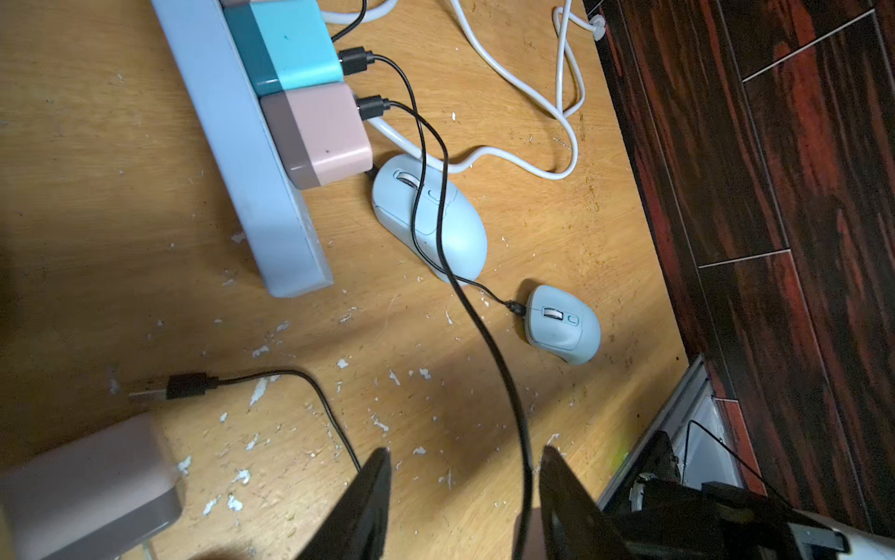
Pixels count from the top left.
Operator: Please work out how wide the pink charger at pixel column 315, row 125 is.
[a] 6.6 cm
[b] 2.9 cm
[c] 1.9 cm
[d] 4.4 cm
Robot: d
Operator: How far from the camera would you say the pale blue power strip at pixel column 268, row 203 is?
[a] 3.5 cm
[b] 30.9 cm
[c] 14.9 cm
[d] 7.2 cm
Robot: c
